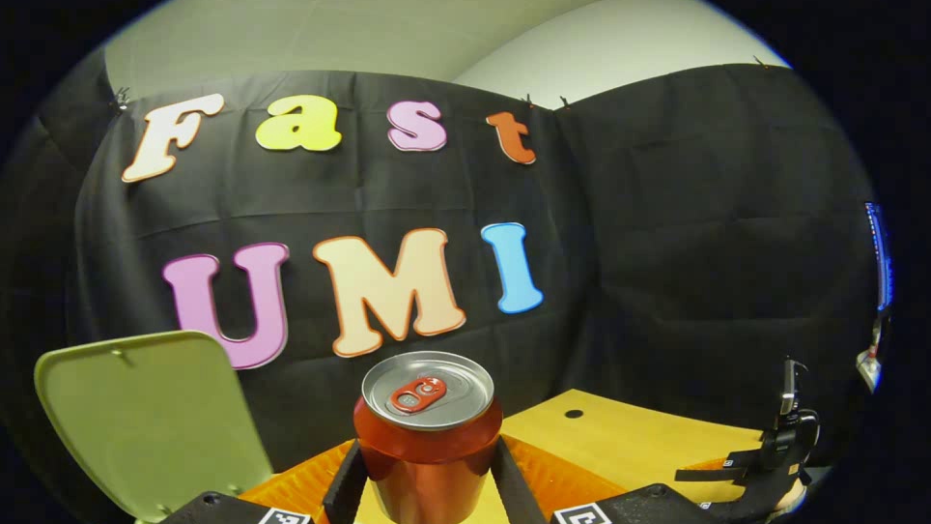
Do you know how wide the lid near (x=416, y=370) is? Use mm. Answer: 48 millimeters
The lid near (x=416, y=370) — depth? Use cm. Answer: 11.5 centimeters
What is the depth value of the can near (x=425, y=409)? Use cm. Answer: 9.8 centimeters
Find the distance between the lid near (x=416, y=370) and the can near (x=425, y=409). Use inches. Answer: 0.8 inches
